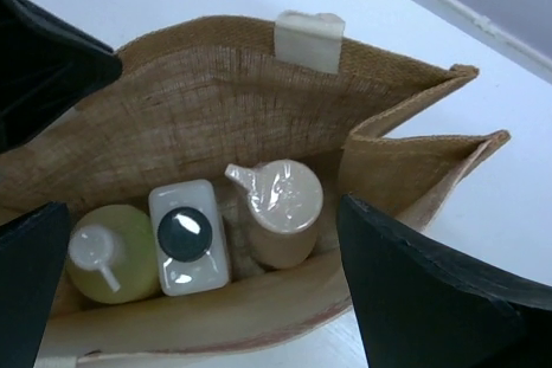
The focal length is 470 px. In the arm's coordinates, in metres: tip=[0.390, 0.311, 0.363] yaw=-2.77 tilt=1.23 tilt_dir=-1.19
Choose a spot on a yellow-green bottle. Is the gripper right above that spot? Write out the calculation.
Yellow-green bottle: at (113, 257)
Spot straight below the gripper: (220, 265)
Error right in the image ~ -0.071 m
Error up in the image ~ 0.006 m
Image right, in the arm's axes = (cos(yaw), sin(yaw)) = (cos(-2.77), sin(-2.77)) = (-0.932, -0.363)
Image up, in the arm's axes = (-sin(yaw), cos(yaw)) = (0.363, -0.932)
Move = error right * image right + error up * image up = -0.071 * (-0.932, -0.363) + 0.006 * (0.363, -0.932) = (0.068, 0.020) m
Goal = tip + move = (0.390, 0.311) + (0.068, 0.020) = (0.458, 0.331) m
Length of the move = sqrt(0.068**2 + 0.020**2) = 0.071 m
Lined up (within 0.02 m)? 0.071 >= 0.02, so no
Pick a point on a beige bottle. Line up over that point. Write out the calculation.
Beige bottle: at (282, 204)
Spot straight below the gripper: (220, 265)
Error right in the image ~ 0.039 m
Error up in the image ~ 0.034 m
Image right, in the arm's axes = (cos(yaw), sin(yaw)) = (cos(-2.77), sin(-2.77)) = (-0.932, -0.363)
Image up, in the arm's axes = (-sin(yaw), cos(yaw)) = (0.363, -0.932)
Move = error right * image right + error up * image up = 0.039 * (-0.932, -0.363) + 0.034 * (0.363, -0.932) = (-0.024, -0.046) m
Goal = tip + move = (0.390, 0.311) + (-0.024, -0.046) = (0.366, 0.265) m
Length of the move = sqrt((-0.024)**2 + (-0.046)**2) = 0.052 m
Lined up to begin with (within 0.02 m)? 0.052 >= 0.02, so no
